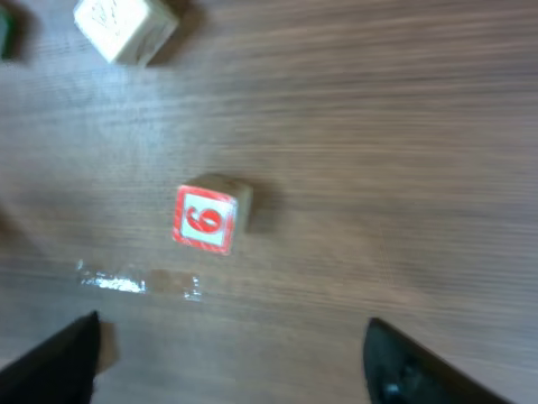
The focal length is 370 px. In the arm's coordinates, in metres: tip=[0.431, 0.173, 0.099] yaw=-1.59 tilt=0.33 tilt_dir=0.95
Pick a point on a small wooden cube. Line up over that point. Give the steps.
Small wooden cube: pixel (127, 27)
Going straight down, the gripper lands at: (289, 216)
Error right in the picture: about -0.077 m
Error up in the picture: about 0.096 m
Picture right, in the arm's axes = (cos(yaw), sin(yaw)) = (cos(-1.59), sin(-1.59)) = (-0.019, -1.000)
Picture up, in the arm's axes = (-sin(yaw), cos(yaw)) = (1.000, -0.019)
Move = error right * picture right + error up * picture up = -0.077 * (-0.019, -1.000) + 0.096 * (1.000, -0.019) = (0.097, 0.075) m
Target = tip + move = (0.431, 0.173) + (0.097, 0.075) = (0.528, 0.248) m
Length of the move = sqrt(0.097^2 + 0.075^2) = 0.123 m
Lined up before moving (within 0.02 m)? 0.123 >= 0.02, so no
